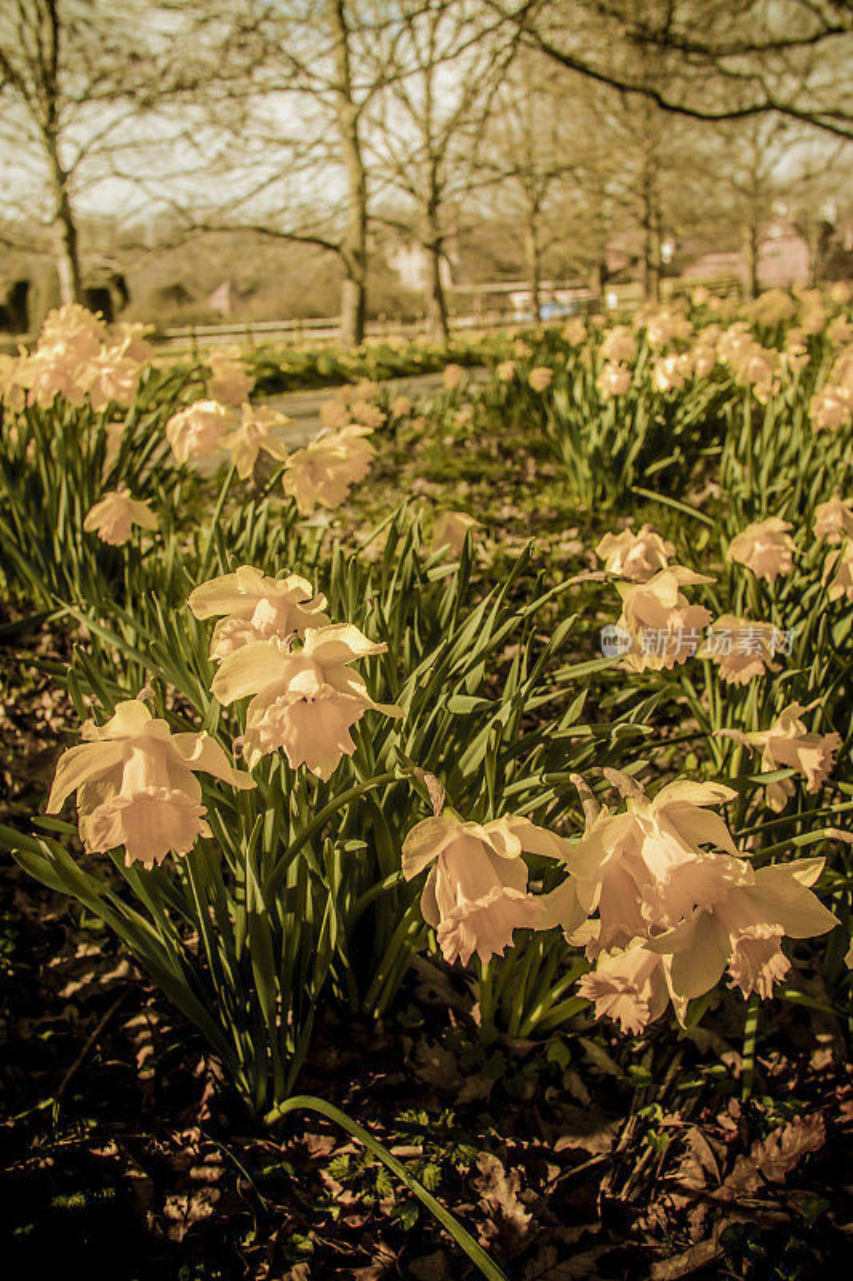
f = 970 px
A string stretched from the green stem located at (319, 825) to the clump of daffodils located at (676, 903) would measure 7.4 inches.
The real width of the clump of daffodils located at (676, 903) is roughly 5.3 inches.
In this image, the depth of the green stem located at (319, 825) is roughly 20.4 inches.
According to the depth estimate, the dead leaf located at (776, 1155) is 23.4 inches from the camera.
